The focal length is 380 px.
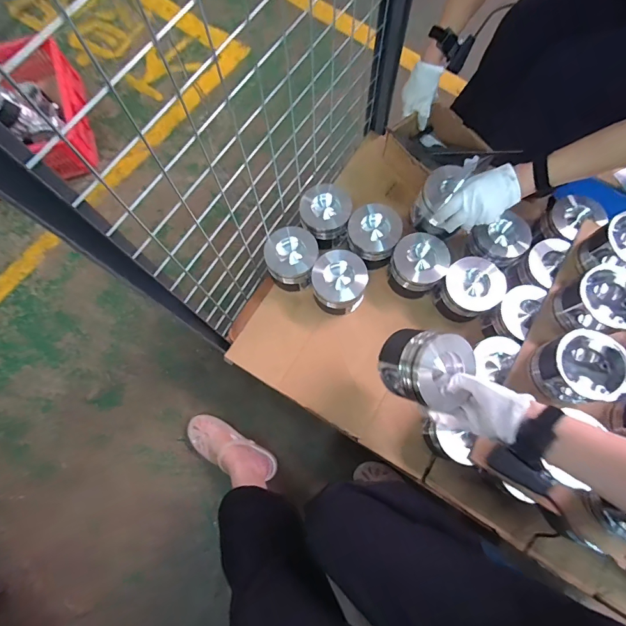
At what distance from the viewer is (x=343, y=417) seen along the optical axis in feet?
2.519

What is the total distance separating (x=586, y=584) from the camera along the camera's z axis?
0.668 m

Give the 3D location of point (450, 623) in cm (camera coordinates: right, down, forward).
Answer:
(14.9, 33.5, 40.9)

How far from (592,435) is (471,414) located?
0.489ft

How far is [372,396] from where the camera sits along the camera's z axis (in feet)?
2.533

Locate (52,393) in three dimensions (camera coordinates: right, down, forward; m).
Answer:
(-0.696, 0.214, 1.009)

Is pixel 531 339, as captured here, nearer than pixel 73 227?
No

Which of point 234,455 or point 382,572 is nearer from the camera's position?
point 382,572

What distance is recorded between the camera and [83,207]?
0.370 meters

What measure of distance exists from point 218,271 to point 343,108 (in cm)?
41.8

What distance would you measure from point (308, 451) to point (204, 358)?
36.5cm

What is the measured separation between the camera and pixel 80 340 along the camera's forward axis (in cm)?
106.3

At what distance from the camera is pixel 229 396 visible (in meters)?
1.011

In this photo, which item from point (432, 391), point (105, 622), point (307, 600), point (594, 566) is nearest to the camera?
point (307, 600)

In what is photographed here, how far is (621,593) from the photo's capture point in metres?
0.664

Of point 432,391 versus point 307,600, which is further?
point 432,391

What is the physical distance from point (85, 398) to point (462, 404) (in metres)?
0.942

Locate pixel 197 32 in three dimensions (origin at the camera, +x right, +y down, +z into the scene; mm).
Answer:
(-396, -957, 1292)

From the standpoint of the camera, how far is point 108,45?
129.7 cm

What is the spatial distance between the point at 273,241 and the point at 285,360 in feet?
0.844

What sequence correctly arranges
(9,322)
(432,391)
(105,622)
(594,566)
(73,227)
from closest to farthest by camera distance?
(73,227) → (432,391) → (594,566) → (105,622) → (9,322)

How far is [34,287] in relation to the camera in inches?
43.41

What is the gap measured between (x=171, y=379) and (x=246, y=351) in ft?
0.988
